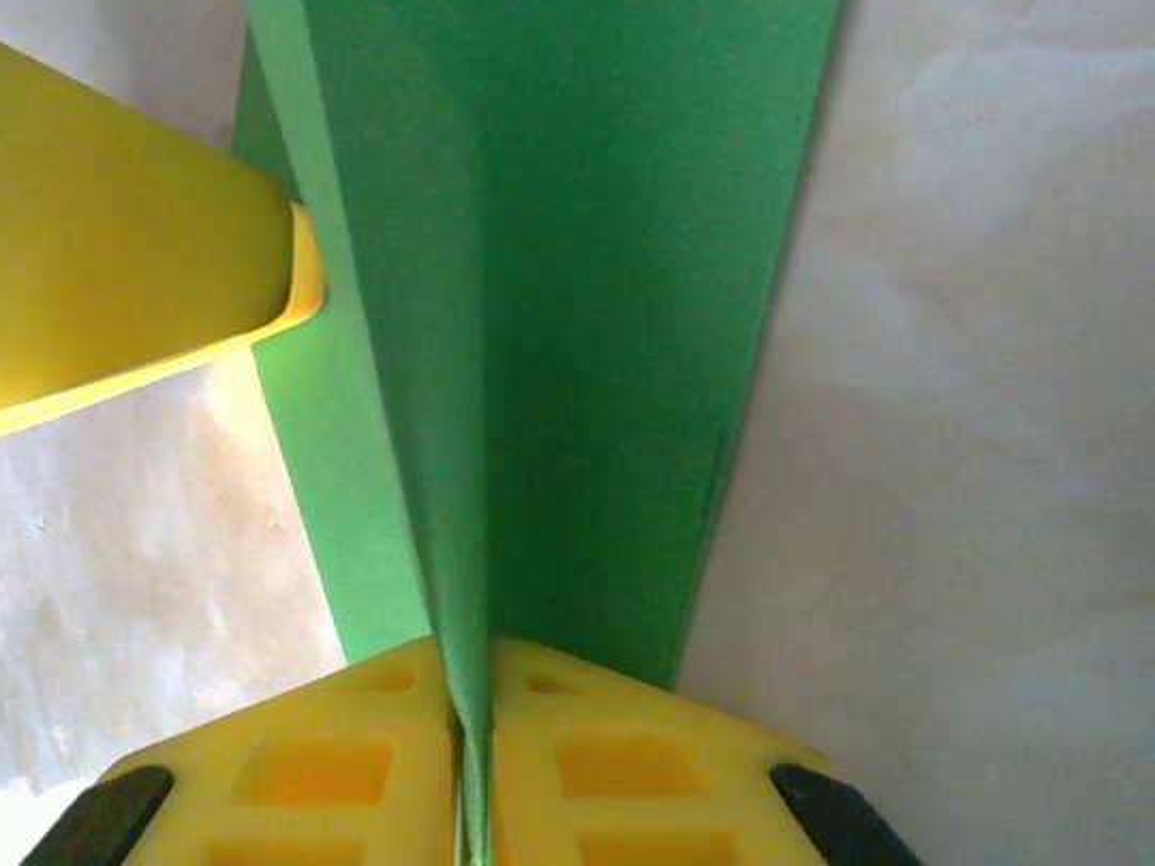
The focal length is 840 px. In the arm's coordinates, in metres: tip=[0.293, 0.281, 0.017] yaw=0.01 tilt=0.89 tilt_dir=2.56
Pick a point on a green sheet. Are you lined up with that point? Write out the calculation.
Green sheet: pixel (540, 54)
Spot straight below the gripper: (519, 663)
Offset right in the picture ≈ 0.008 m
Offset up in the picture ≈ 0.068 m
Picture right, in the arm's axes = (cos(yaw), sin(yaw)) = (cos(0.01), sin(0.01)) = (1.000, 0.010)
Picture up, in the arm's axes = (-sin(yaw), cos(yaw)) = (-0.010, 1.000)
Move = offset right × picture right + offset up × picture up = 0.008 × (1.000, 0.010) + 0.068 × (-0.010, 1.000) = (0.007, 0.068) m
New position = tip + move = (0.293, 0.281) + (0.007, 0.068) = (0.300, 0.349) m
Distance to move = √(0.007² + 0.068²) = 0.068 m
Lined up (within 0.02 m)? 0.068 ≥ 0.02, so no
